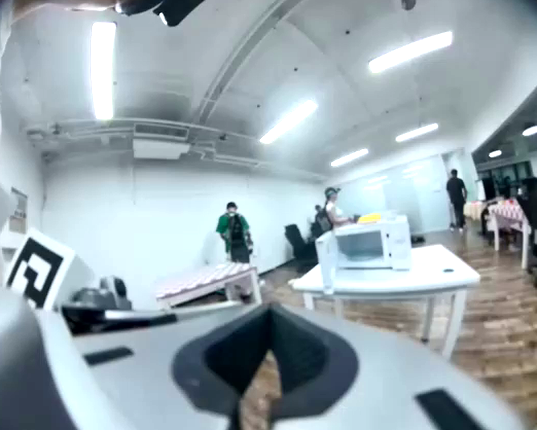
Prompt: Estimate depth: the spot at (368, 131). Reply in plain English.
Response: 14 ft or so.

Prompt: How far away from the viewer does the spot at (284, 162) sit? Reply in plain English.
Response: The depth is 16 ft.

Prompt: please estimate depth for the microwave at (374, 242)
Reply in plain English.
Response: I'd say 3 ft.

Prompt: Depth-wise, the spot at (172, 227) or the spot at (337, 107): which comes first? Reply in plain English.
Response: The nearer one is the spot at (172, 227).

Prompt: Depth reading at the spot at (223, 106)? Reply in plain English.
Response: I'd estimate 9 ft.

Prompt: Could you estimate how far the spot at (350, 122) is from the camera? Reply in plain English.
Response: Estimated at 13 ft.

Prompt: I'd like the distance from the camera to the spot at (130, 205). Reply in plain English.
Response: The spot at (130, 205) sits about 7 ft away.

